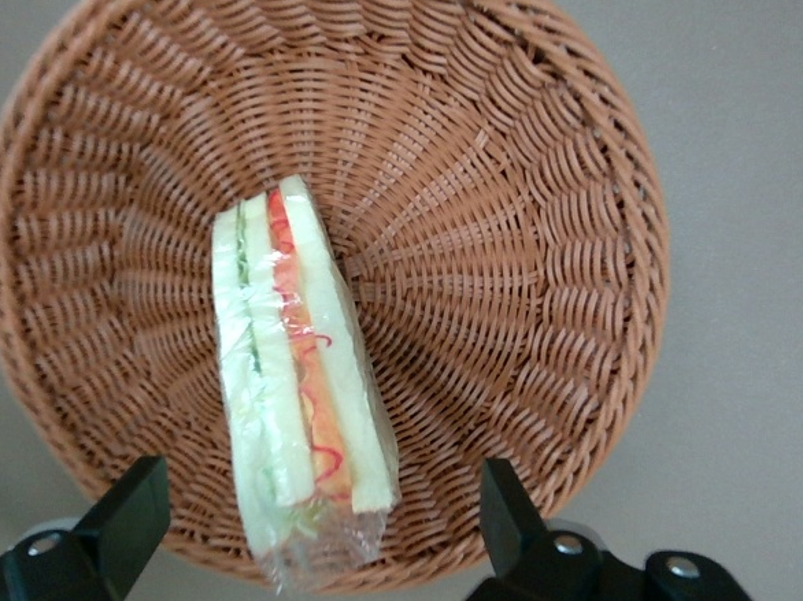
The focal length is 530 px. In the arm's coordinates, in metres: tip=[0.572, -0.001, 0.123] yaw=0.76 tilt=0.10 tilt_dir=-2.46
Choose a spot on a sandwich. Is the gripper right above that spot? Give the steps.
Sandwich: pixel (295, 392)
Spot straight below the gripper: (333, 452)
Gap right in the picture ≈ -0.015 m
Gap up in the picture ≈ 0.015 m
Picture right, in the arm's axes = (cos(yaw), sin(yaw)) = (cos(0.76), sin(0.76)) = (0.725, 0.689)
Picture up, in the arm's axes = (-sin(yaw), cos(yaw)) = (-0.689, 0.725)
Move = gap right * picture right + gap up * picture up = -0.015 * (0.725, 0.689) + 0.015 * (-0.689, 0.725) = (-0.021, 0.001) m
New position = tip + move = (0.572, -0.001) + (-0.021, 0.001) = (0.551, 0.000) m
Distance to move = sqrt((-0.021)^2 + 0.001^2) = 0.021 m
Lined up (within 0.02 m)? 0.021 >= 0.02, so no
